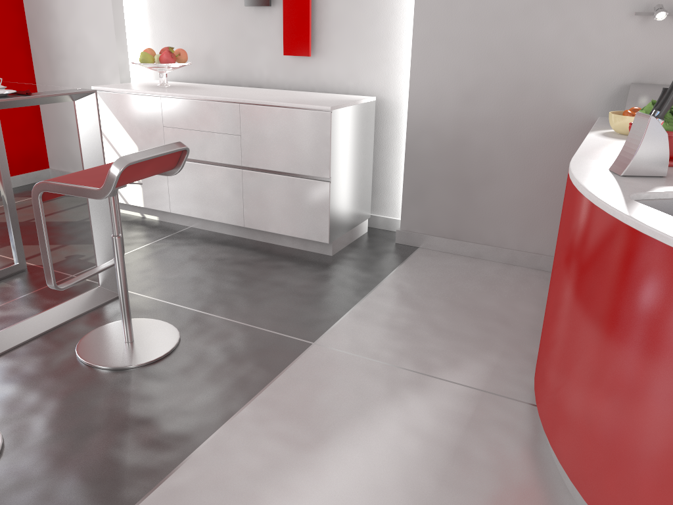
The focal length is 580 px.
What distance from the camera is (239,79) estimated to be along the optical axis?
163 inches

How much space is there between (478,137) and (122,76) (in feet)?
8.99

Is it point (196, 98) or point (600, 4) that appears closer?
point (600, 4)

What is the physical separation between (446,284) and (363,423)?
1.30 meters

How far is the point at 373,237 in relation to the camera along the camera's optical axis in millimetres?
3833

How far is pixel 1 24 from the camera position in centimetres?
446

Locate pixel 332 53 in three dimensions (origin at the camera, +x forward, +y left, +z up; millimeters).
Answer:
(3769, 28, 1286)

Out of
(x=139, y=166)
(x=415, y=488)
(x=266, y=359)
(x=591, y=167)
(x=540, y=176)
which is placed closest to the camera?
(x=415, y=488)

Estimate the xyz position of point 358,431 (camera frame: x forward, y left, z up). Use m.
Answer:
(1.98, -0.07, -0.61)

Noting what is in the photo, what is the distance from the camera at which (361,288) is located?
10.0 ft

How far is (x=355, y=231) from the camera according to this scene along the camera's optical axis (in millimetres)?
3746

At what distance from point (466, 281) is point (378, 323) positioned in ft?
2.35

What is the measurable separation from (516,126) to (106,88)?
8.57 ft

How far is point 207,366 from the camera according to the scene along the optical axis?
233 cm

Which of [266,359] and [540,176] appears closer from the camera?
[266,359]

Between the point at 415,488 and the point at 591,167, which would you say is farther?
the point at 591,167

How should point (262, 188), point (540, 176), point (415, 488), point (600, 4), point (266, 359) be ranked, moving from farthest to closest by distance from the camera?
point (262, 188)
point (540, 176)
point (600, 4)
point (266, 359)
point (415, 488)

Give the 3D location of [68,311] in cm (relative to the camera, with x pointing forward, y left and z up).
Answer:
(270, 124, -27)

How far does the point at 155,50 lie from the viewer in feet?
14.5

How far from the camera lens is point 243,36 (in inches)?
159

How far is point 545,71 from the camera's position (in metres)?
3.04

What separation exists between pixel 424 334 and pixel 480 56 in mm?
1578

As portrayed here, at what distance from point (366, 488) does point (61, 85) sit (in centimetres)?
426
